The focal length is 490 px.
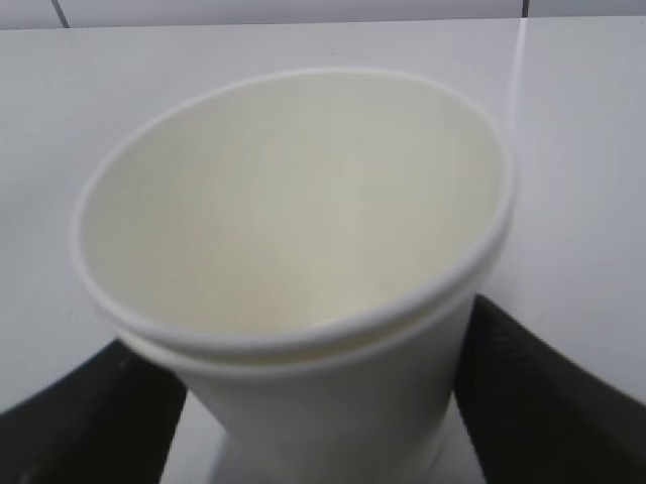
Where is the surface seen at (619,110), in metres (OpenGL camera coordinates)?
(0.138, 0.053, -0.235)

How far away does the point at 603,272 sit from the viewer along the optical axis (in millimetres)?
167

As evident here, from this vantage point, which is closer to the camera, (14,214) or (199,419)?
(199,419)

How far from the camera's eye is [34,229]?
0.768 ft

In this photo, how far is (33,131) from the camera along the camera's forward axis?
313 millimetres

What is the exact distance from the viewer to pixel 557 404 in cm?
7.7

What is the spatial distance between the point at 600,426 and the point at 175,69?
1.144ft

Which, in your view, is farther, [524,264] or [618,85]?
[618,85]

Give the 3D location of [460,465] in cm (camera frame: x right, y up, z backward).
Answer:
(3.5, -6.2, -12.9)

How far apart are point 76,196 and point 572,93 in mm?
255

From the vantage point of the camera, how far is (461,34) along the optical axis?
12.84 inches

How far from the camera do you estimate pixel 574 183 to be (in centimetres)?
20.2

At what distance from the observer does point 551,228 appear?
7.28 inches

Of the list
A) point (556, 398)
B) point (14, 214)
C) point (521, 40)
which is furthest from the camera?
point (521, 40)

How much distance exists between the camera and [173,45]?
0.390m

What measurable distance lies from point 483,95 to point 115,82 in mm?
251

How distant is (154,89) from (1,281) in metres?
0.171

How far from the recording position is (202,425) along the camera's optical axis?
0.147m

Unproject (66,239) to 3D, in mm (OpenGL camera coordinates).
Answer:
(-117, -7, -225)

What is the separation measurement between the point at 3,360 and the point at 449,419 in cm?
15.4

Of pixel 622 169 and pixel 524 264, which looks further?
pixel 622 169

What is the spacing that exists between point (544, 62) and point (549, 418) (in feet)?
0.825

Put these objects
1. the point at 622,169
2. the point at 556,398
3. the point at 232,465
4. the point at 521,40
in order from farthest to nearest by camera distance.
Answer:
1. the point at 521,40
2. the point at 622,169
3. the point at 232,465
4. the point at 556,398
